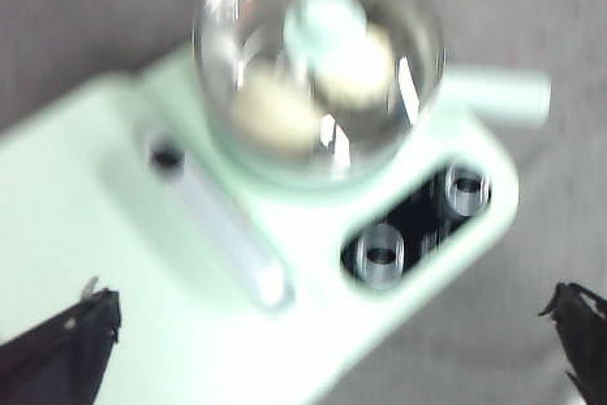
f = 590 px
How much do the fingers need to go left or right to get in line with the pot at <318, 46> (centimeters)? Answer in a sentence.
I'd say 1.3 centimetres to the left.
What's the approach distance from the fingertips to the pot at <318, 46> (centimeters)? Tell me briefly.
Something like 22.7 centimetres.
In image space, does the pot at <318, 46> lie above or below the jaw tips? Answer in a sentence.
The pot at <318, 46> appears above the jaw tips in the image.
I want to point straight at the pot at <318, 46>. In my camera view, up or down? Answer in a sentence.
Go up to aim at the pot at <318, 46>.
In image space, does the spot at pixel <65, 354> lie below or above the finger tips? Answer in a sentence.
The spot at pixel <65, 354> appears below the finger tips in the photo.
